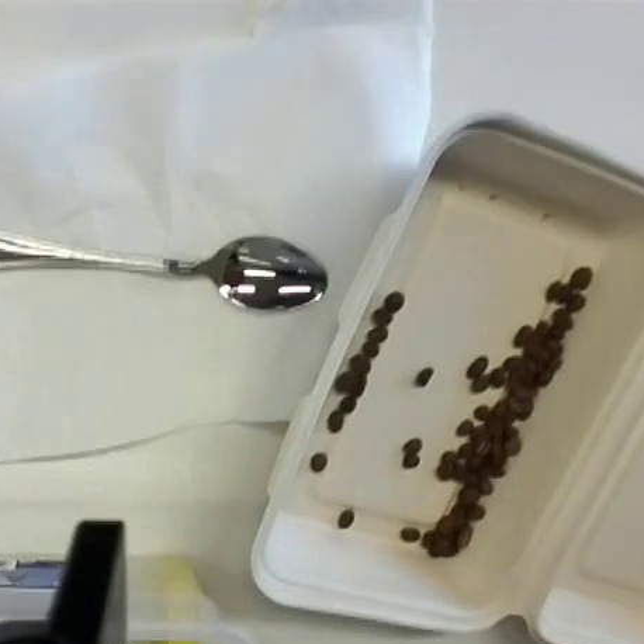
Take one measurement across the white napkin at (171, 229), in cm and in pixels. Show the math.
Actual span: about 17.7 cm
Endpoints: (120, 59), (230, 420)
Apparent span = sqrt((230 - 120)^2 + (420 - 59)^2) = 377 px
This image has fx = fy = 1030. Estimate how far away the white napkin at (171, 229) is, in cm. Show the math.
Distance from the camera = focal length * actual span / apparent span = 1030 * 17.7 / 377 = 48.4 cm
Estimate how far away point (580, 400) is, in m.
0.509
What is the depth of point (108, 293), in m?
0.492
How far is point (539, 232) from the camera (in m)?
0.495
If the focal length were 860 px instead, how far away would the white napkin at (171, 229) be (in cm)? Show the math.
Distance from the camera = focal length * actual span / apparent span = 860 * 17.7 / 377 = 40.4 cm
